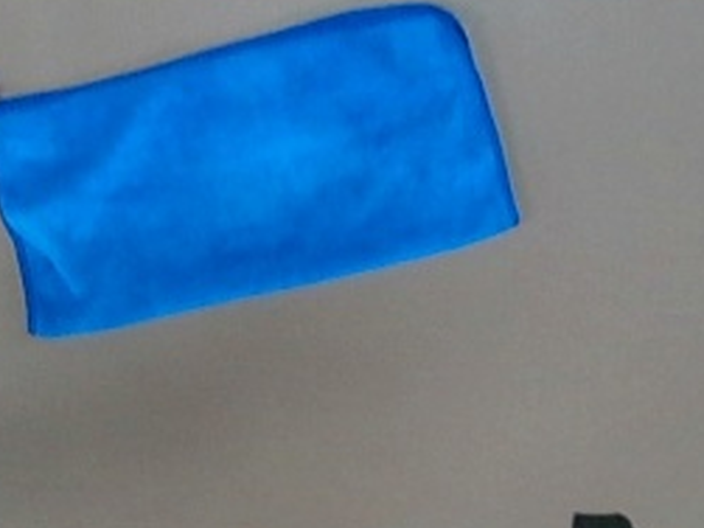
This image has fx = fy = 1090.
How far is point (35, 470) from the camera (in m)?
0.663
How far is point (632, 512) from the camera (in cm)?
65.8
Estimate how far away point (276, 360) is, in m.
0.653
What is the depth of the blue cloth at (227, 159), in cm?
64.3
